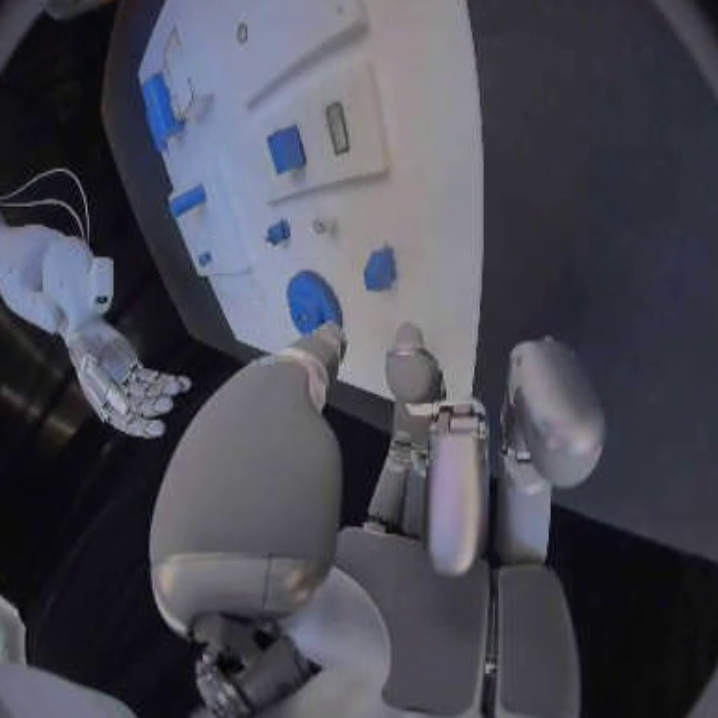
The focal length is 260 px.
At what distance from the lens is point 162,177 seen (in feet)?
0.897

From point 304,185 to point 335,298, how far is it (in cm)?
7.8

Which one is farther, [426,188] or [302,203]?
[302,203]

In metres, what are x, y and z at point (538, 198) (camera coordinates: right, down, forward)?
(0.089, -0.066, 0.097)

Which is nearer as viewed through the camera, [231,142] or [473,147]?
[473,147]

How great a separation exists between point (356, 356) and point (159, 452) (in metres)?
0.883

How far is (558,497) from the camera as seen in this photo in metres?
0.188

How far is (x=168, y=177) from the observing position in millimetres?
264

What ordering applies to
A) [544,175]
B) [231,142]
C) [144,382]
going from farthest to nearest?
[144,382] → [231,142] → [544,175]

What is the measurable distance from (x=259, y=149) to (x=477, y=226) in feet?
0.545

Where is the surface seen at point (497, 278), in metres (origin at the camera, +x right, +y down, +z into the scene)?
(0.081, -0.039, 0.132)

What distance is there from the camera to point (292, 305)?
0.220 metres

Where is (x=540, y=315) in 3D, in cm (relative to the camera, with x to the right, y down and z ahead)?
(10.7, -2.3, 12.6)

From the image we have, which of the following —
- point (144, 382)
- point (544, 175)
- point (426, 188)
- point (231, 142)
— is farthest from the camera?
point (144, 382)

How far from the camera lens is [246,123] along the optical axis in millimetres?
158

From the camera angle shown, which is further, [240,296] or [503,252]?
[240,296]

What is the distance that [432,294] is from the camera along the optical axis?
0.162m

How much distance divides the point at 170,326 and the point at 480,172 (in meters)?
1.235

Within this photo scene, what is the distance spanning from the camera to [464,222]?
4.98 inches

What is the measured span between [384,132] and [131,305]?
43.26 inches

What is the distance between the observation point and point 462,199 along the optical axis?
4.74 inches

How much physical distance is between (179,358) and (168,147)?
1023 mm

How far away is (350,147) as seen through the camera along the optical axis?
0.427 ft
